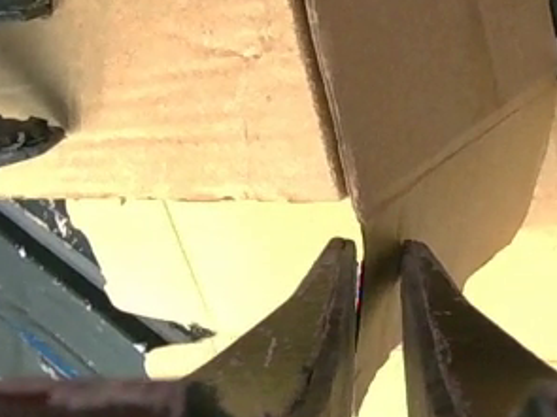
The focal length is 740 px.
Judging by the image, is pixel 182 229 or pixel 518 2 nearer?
pixel 518 2

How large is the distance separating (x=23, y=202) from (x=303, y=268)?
0.186 m

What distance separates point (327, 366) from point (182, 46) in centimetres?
6.9

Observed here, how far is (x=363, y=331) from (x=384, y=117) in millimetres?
38

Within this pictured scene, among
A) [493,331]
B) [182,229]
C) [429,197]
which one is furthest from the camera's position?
[182,229]

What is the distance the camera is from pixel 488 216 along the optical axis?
6.91 inches

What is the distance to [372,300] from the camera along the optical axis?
5.23 inches

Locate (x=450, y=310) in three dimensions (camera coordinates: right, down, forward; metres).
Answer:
(0.024, 0.014, 0.101)

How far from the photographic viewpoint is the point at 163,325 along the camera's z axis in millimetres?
360

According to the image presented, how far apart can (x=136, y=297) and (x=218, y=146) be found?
218 mm

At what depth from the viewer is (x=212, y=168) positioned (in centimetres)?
13.8

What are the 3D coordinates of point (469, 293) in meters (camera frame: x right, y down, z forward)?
(0.060, 0.027, 0.229)

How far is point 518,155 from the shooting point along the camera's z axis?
0.574 ft

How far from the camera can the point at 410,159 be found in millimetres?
132

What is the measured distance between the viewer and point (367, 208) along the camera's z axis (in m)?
0.125

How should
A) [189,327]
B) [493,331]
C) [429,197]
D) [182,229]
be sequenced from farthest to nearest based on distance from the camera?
[189,327]
[182,229]
[429,197]
[493,331]

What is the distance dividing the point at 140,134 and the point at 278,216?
12.1 cm

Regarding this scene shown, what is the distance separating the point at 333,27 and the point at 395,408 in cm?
19.1

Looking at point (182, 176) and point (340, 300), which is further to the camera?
point (182, 176)

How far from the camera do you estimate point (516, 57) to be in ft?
0.530

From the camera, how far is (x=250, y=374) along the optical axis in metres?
0.082

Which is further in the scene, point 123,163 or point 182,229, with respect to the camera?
point 182,229

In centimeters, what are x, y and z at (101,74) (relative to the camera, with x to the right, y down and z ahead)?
(-3.4, -2.7, 15.1)
